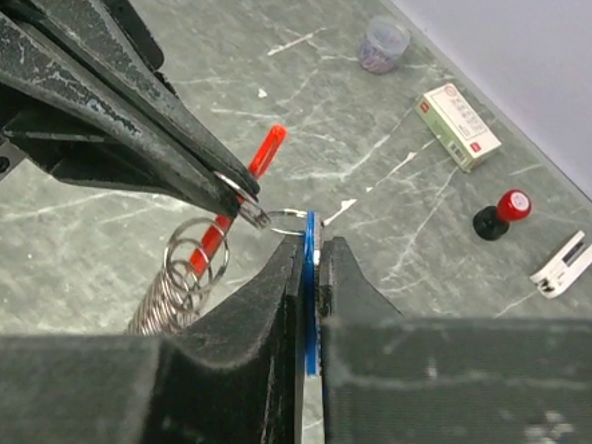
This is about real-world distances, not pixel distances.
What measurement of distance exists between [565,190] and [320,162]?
356 mm

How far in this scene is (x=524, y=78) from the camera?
0.696m

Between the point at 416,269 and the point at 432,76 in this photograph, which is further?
the point at 432,76

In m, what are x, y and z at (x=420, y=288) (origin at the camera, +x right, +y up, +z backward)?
(0.143, -0.075, -0.599)

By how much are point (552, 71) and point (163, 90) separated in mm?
662

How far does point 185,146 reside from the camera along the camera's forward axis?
14.3 cm

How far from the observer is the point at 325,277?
4.42 inches

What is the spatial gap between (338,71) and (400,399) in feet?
2.303

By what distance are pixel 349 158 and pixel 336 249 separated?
0.526 m

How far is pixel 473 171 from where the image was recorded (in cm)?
68.2

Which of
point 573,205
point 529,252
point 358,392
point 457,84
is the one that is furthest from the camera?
point 457,84

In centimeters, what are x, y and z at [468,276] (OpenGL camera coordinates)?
(20.6, -6.4, -61.9)

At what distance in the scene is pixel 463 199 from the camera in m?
0.660

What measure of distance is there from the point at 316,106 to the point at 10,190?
35.3 cm

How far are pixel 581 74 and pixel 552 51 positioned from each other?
0.048 m

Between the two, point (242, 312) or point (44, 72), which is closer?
point (242, 312)

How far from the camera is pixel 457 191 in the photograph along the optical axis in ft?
2.176

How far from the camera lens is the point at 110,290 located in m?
0.528

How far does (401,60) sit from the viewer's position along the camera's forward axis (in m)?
0.733

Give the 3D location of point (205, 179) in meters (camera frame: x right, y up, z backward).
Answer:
(-0.024, 0.012, -0.143)

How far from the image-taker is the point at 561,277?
2.013 ft

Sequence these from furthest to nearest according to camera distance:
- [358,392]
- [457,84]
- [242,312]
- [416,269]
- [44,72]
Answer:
[457,84] > [416,269] > [44,72] > [242,312] > [358,392]

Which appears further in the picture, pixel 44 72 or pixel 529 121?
pixel 529 121
